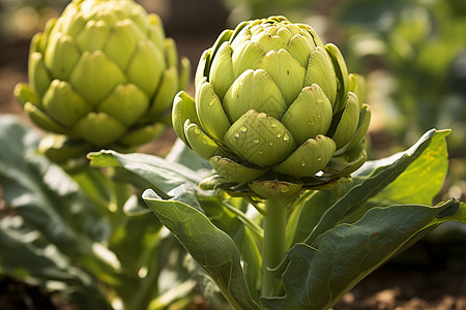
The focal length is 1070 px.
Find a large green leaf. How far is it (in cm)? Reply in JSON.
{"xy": [375, 185], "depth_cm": 62.5}
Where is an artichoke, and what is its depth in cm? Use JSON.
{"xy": [273, 112], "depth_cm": 56.5}
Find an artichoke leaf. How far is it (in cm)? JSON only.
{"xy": [260, 138], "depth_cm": 56.4}
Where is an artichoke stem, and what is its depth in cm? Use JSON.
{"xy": [272, 242], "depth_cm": 63.1}
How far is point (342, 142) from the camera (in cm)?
58.5
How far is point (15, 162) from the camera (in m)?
0.817
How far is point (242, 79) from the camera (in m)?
0.565
